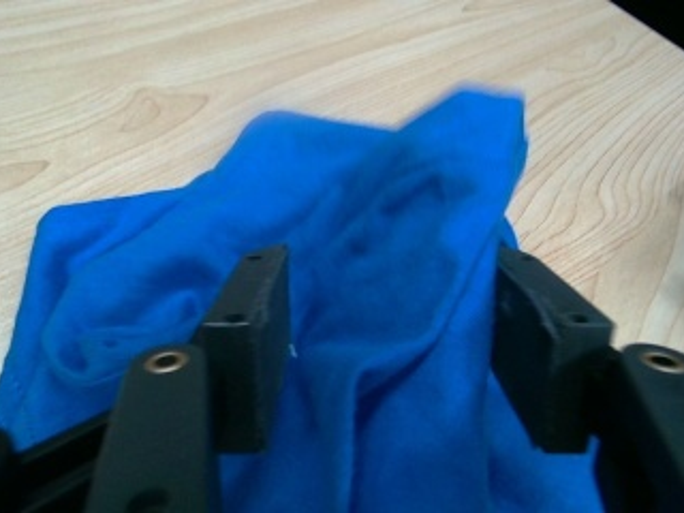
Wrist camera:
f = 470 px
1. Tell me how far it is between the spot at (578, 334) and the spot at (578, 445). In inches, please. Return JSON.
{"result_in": 0.7}
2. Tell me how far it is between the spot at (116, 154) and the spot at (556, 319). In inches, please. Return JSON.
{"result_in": 6.3}
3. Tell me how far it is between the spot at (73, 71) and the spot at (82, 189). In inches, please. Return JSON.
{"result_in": 2.5}
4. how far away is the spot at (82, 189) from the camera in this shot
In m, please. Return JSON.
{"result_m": 0.159}
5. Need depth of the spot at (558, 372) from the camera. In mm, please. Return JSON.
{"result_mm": 70}
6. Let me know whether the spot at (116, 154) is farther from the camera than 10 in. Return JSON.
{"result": false}
